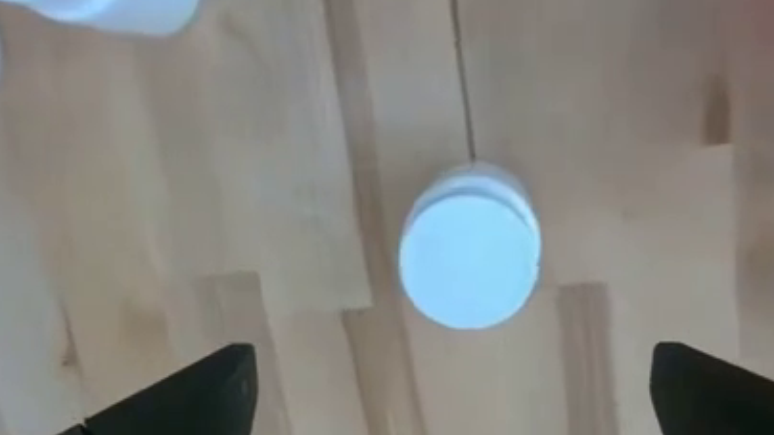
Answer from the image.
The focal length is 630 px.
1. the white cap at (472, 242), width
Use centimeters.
around 3.5 centimeters
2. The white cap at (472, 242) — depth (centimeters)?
around 15.8 centimeters
